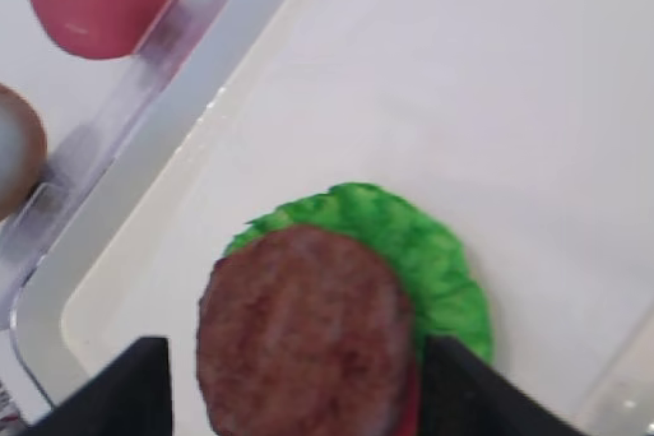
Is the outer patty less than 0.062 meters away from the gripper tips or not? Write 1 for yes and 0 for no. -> 0
